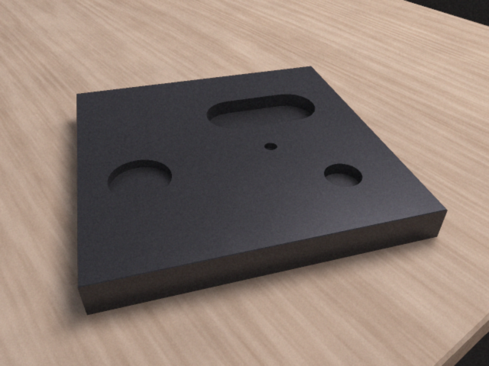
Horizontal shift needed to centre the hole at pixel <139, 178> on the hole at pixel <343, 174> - 130 millimetres
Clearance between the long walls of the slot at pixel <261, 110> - 42 millimetres
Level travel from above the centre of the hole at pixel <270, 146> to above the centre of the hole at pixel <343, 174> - 55 millimetres
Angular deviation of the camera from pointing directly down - 51 degrees
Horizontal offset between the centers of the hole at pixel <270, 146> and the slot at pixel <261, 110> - 50 millimetres
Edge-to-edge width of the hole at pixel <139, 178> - 40 millimetres
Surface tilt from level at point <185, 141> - 0 degrees
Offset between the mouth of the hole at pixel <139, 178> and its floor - 6 millimetres
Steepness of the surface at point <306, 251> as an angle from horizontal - 90 degrees
